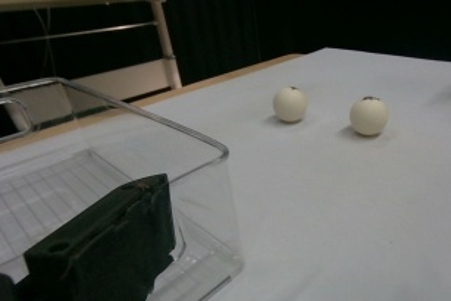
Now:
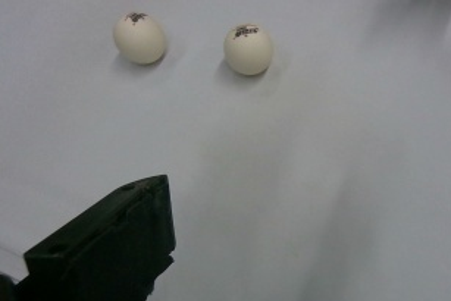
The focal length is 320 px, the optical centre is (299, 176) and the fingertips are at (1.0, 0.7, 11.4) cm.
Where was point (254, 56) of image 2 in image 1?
[374, 117]
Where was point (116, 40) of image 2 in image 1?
[275, 101]
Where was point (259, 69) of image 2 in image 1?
[374, 131]
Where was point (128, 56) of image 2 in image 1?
[278, 114]
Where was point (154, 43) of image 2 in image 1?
[301, 105]
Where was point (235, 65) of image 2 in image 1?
[356, 124]
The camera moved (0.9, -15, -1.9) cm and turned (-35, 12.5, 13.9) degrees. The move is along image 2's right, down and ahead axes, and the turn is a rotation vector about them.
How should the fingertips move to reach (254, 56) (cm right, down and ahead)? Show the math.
Match in image 1: (374, 117)
Lens distortion: small
Corrected for the turn = (374, 117) rotated by (35, -12.5, -13.9) degrees = (264, -158)
Disparity in y = -158 - 56 = -214 px
Pixels from centre = -158 - 176 = -334 px
Depth = (focal length * move down - pixels from centre * move ahead) / disparity = (320 * (-15) - (-334) * (-1.9)) / (-214) = (-4800 - 634.6) / (-214) = -5434.6 / (-214) = 25.4 cm
Right of the camera = (x - centre x) * depth / focal length = (254 - 299) * 25.4 / 320 = -3.6 cm
Down from the camera = (y - centre y) * depth / focal length = (56 - 176) * 25.4 / 320 = -9.5 cm
Offset = (right, down, depth) - fingertips = (-3.6, -9.5, 25.4) - (1.0, 0.7, 11.4) = (-4.6, -10.2, 14.0) cm
Between the fingers? no
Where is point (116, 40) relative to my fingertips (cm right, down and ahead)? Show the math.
Match in image 1: (275, 101)
Lens distortion: small
Corrected for the turn = (275, 101) rotated by (35, -12.5, -13.9) degrees = (112, -169)
Disparity in y = -169 - 40 = -209 px
Pixels from centre = -169 - 176 = -345 px
Depth = (focal length * move down - pixels from centre * move ahead) / disparity = (320 * (-15) - (-345) * (-1.9)) / (-209) = (-4800 - 655.5) / (-209) = -5455.5 / (-209) = 26.1 cm
Right of the camera ~ -15.1 cm
Down from the camera ~ -11.2 cm
Offset = (right, down, depth) - fingertips = (-15.1, -11.2, 26.1) - (1.0, 0.7, 11.4) = (-16.1, -11.9, 14.7) cm
Between the fingers? no
